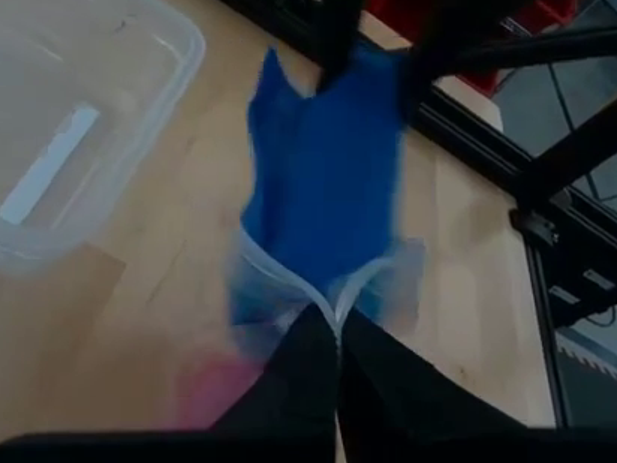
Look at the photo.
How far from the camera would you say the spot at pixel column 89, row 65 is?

31.2 cm

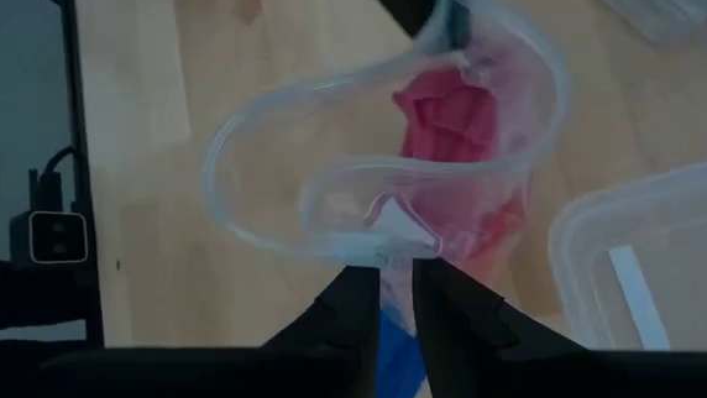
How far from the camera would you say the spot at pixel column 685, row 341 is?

20.8 cm

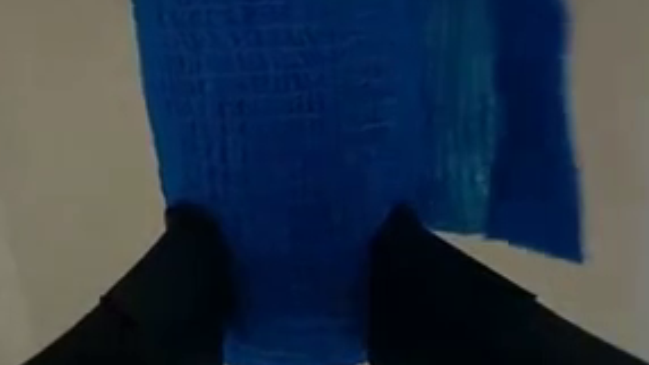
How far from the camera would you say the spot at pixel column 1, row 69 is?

27.3 cm

